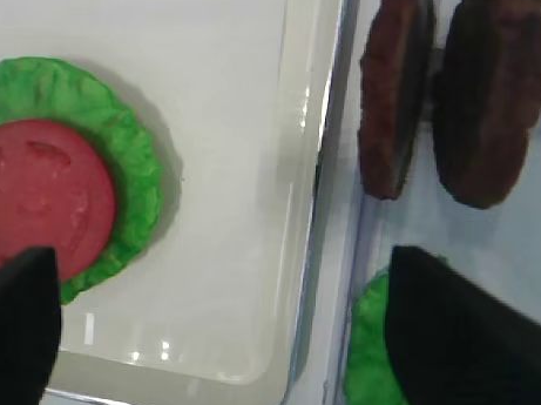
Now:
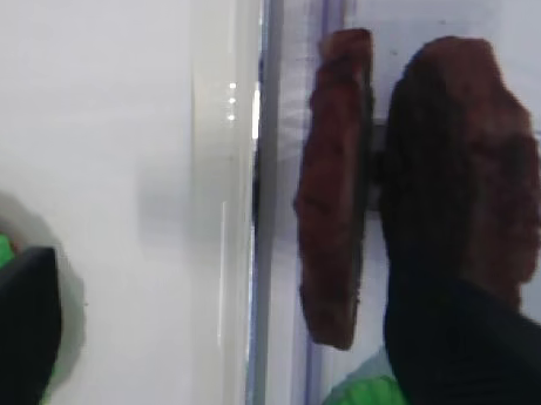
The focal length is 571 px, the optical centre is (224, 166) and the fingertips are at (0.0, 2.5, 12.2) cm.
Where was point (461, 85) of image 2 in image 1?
out of view
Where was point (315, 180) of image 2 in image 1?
[378, 41]
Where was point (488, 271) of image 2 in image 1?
[501, 115]
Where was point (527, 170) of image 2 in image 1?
[539, 38]
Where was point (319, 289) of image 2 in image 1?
[373, 126]
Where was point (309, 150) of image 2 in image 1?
[376, 21]
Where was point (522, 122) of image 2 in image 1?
out of view
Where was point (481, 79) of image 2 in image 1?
out of view
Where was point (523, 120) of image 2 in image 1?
out of view
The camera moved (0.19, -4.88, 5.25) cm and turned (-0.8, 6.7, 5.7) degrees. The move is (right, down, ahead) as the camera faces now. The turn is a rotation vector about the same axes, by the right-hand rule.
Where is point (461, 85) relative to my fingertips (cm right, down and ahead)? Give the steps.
Match in image 1: out of view, so can't triangulate
Depth ≈ 14.2 cm
Right of the camera = (x - centre x) * depth / focal length = (461 - 224) * 14.2 / 571 = 5.9 cm
Down from the camera = (y - centre y) * depth / focal length = (85 - 166) * 14.2 / 571 = -2.0 cm
Offset = (right, down, depth) - fingertips = (5.9, -2.0, 14.2) - (0.0, 2.5, 12.2) = (5.9, -4.5, 2.0) cm
Between the fingers? no
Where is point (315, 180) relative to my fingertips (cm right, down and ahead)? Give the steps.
Match in image 1: (378, 41)
Lens distortion: small
Without the rotation = (378, 41) rotated by (0.8, -6.7, -5.7) degrees = (296, 24)
Parallax in y = 24 - 180 = -156 px
Pixels from centre = 24 - 166 = -142 px
Depth = (focal length * move down - pixels from centre * move ahead) / parallax = (571 * (-4.88) - (-142) * 5.25) / (-156) = (-2786.48 - (-745.5)) / (-156) = -2040.98 / (-156) = 13.1 cm
Right of the camera = (x - centre x) * depth / focal length = (315 - 224) * 13.1 / 571 = 2.1 cm
Down from the camera = (y - centre y) * depth / focal length = (180 - 166) * 13.1 / 571 = 0.3 cm
Offset = (right, down, depth) - fingertips = (2.1, 0.3, 13.1) - (0.0, 2.5, 12.2) = (2.1, -2.2, 0.9) cm
Between the fingers? no
